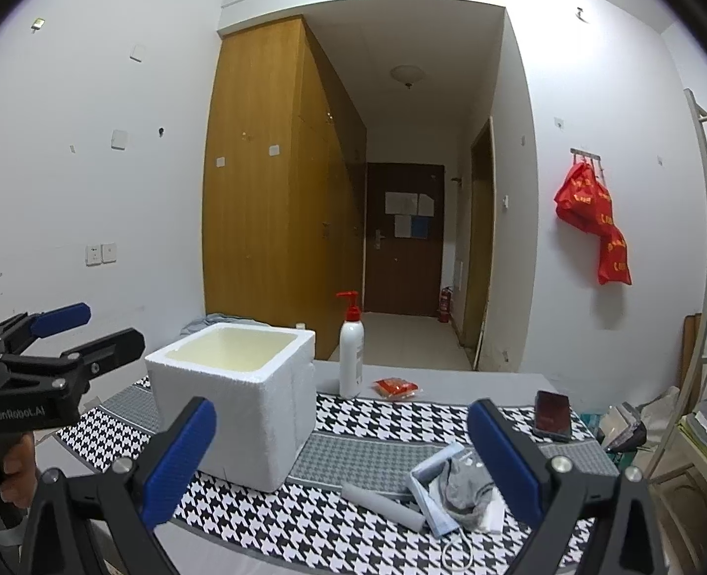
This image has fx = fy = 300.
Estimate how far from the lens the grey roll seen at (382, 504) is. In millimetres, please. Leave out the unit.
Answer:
275
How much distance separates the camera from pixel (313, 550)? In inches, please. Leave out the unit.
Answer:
8.6
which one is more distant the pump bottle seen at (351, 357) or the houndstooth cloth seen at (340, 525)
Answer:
pump bottle
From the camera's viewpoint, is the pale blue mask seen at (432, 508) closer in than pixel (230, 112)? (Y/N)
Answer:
Y.
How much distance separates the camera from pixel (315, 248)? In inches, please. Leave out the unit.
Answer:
81.3
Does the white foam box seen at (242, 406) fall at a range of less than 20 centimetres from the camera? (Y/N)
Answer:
N.
